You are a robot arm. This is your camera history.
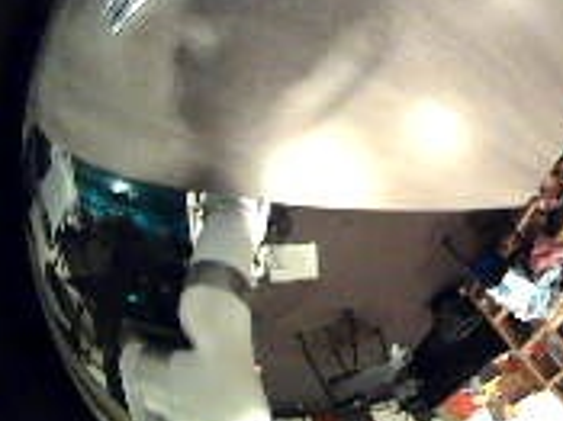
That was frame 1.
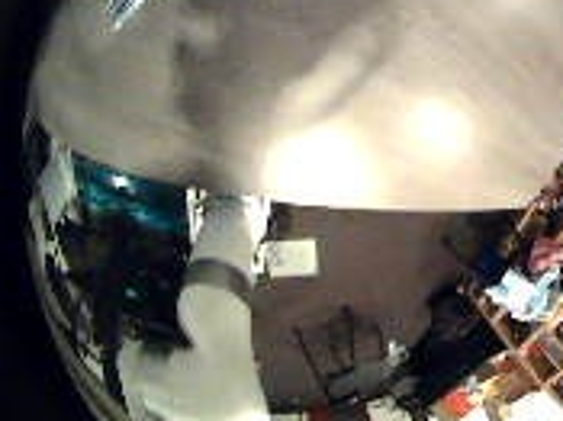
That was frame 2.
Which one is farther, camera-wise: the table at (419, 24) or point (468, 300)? Point (468, 300) is deeper.
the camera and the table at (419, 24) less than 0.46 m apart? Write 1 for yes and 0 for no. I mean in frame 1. 1
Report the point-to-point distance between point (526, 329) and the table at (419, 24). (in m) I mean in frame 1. Close to 2.54 m.
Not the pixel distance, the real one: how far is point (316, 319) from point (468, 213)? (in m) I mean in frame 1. 1.37 m or so.
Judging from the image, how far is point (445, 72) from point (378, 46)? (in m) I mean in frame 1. 0.09 m
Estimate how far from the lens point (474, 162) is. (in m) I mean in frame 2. That's 0.28 m.
